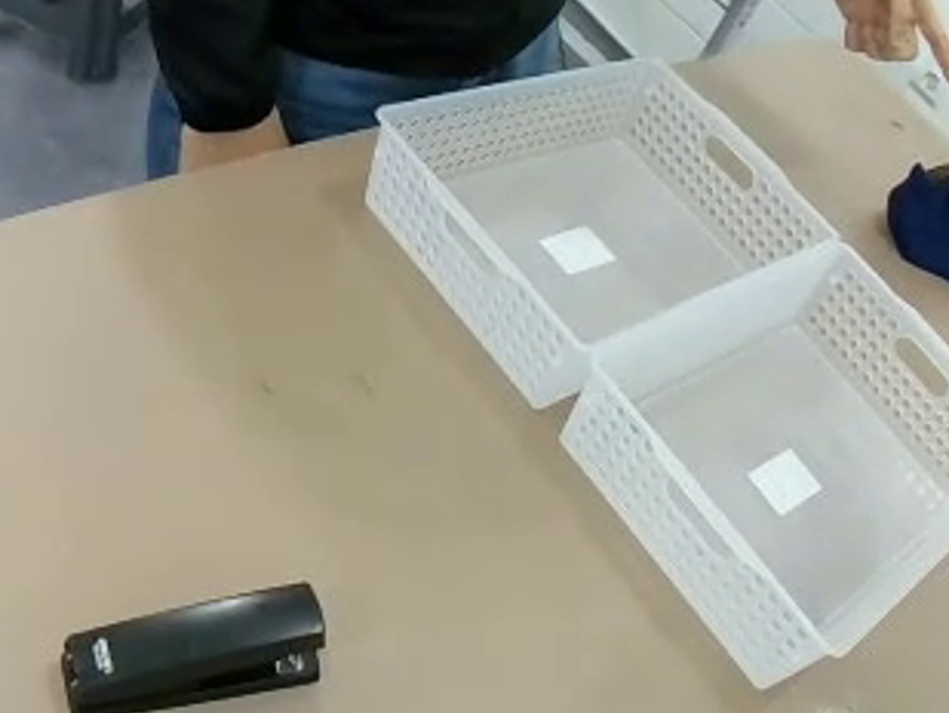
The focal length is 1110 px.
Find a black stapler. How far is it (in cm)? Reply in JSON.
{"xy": [259, 640], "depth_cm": 47.2}
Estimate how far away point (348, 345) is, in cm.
64.7
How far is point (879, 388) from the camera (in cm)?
77.9
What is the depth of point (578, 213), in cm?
79.3
